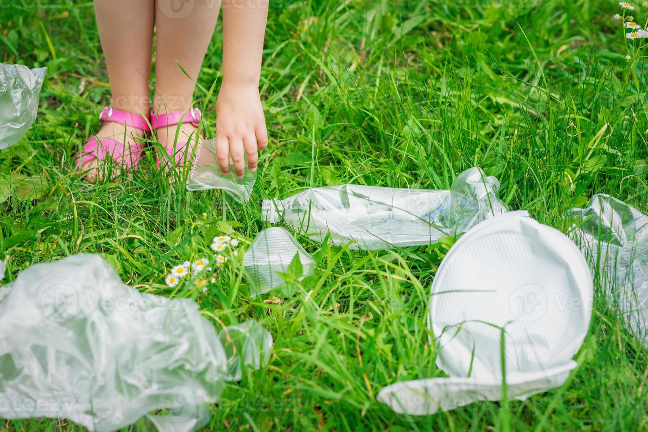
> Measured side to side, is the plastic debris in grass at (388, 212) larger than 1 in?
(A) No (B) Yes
B
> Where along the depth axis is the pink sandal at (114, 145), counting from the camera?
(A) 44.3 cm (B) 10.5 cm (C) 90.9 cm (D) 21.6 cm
C
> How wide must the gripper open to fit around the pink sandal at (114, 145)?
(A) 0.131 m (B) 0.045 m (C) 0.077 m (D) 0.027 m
C
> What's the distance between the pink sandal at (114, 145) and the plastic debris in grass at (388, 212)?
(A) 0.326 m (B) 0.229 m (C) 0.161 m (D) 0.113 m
A
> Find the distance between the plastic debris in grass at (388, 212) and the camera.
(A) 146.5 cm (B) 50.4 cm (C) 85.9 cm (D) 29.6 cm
C
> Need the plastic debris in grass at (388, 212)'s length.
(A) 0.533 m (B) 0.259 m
B
